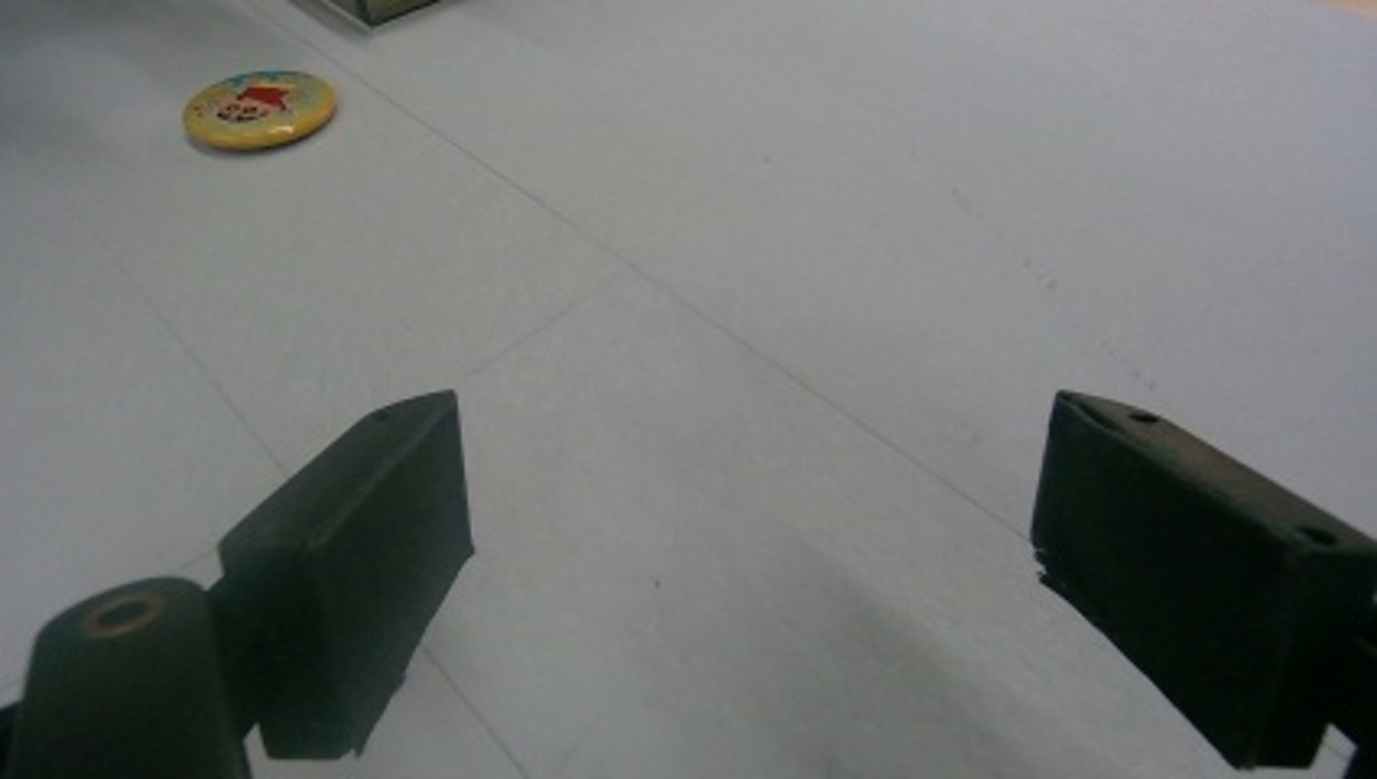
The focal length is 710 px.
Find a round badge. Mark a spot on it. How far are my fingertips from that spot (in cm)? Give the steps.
Where the fingertips would meet: at (743, 430), depth: about 11.2 cm
Round badge: at (271, 105), depth: about 21.6 cm
Forward = object depth - fingertip depth = 21.6 - 11.2 = 10.4 cm
Right of the fingertips: about -13.7 cm
Down from the fingertips: about -9.4 cm
Total distance = sqrt(forward^2 + right^2 + down^2) = sqrt(10.4^2 + (-13.7)^2 + (-9.4)^2) = 19.6 cm
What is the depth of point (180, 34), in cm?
25.6
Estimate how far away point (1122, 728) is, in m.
0.12
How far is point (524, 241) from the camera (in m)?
0.19
